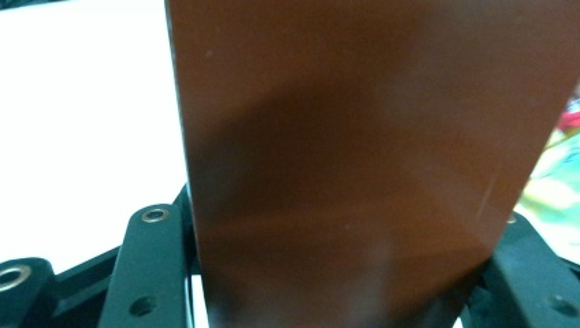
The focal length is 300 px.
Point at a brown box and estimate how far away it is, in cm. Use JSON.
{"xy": [356, 157], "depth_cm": 5.0}
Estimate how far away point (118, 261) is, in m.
0.062
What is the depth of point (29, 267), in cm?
6.3
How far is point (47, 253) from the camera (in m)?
0.165
